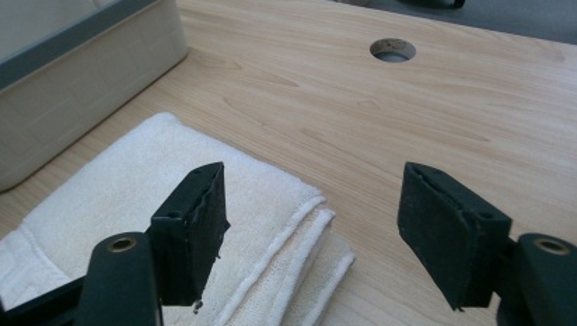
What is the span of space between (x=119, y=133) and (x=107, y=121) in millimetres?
26

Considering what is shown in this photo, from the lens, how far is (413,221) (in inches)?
3.60

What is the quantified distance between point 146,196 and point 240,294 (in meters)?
0.077

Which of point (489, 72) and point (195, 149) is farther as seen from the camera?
point (489, 72)

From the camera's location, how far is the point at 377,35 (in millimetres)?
357

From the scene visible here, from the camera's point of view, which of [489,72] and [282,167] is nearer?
[282,167]

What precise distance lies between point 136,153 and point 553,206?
275 mm

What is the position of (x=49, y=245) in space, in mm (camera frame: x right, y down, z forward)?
(-126, 44, 158)

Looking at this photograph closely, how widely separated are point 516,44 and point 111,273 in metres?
0.416

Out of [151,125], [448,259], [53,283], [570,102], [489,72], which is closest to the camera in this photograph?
[448,259]

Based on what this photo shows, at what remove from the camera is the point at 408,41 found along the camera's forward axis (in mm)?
346

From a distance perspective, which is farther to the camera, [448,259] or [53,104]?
[53,104]

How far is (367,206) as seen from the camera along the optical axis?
21.4 cm

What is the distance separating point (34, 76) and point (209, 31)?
0.219 m

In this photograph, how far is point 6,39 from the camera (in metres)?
0.342

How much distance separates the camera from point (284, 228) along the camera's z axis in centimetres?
15.6

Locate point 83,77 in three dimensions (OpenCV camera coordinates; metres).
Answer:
(-0.174, -0.073, 0.255)

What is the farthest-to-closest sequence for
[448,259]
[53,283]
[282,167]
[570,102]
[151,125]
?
[570,102]
[282,167]
[151,125]
[53,283]
[448,259]

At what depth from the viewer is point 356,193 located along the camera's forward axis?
221 millimetres

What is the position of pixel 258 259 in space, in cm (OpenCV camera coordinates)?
(-1.5, 4.8, 15.0)

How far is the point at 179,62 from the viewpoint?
1.144 ft

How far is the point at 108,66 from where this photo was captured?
10.69 inches
